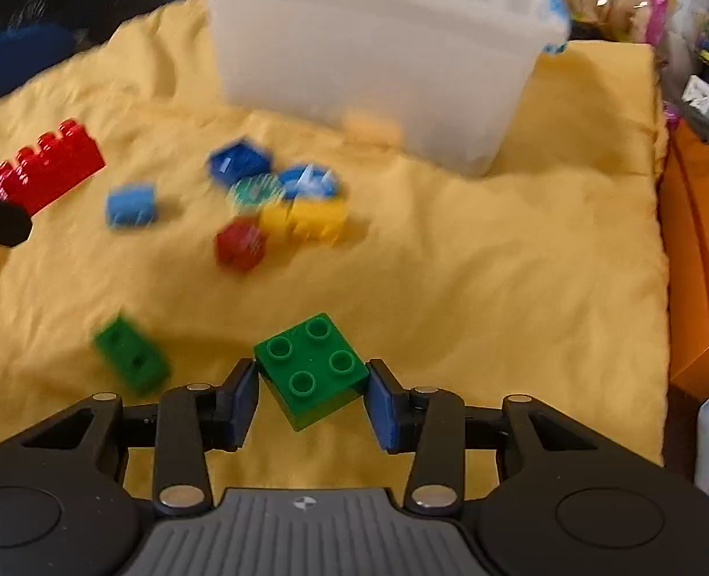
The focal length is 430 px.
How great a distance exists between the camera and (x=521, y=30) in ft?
0.660

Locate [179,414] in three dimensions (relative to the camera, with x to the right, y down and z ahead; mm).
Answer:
(-36, 27, 82)

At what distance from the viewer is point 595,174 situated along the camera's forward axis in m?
0.323

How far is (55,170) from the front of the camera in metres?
0.144

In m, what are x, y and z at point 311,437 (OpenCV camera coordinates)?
(-0.017, 0.062, 0.170)

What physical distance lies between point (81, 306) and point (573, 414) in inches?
10.22

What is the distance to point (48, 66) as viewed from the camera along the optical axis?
1.891 ft

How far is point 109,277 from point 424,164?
8.51 inches

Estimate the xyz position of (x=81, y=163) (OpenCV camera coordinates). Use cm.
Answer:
(-11.6, -5.3, 15.2)

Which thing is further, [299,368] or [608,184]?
[608,184]

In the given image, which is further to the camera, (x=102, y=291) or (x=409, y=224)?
(x=409, y=224)

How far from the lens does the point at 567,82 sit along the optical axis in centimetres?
36.8

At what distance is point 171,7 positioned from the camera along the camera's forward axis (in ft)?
1.388

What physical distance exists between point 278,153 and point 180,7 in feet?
1.098

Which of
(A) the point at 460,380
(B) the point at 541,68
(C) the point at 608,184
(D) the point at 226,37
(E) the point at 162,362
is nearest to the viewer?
(E) the point at 162,362

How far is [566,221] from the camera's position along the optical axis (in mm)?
283

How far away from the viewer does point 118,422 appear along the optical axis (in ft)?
0.252

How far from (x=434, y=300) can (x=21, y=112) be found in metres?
0.399

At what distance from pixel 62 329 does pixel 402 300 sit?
7.02 inches

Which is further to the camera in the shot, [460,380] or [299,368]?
[460,380]

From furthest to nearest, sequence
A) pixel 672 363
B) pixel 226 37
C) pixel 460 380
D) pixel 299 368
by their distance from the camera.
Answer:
pixel 226 37 > pixel 672 363 > pixel 460 380 > pixel 299 368

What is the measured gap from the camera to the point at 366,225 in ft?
0.830

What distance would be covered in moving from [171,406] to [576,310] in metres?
0.227
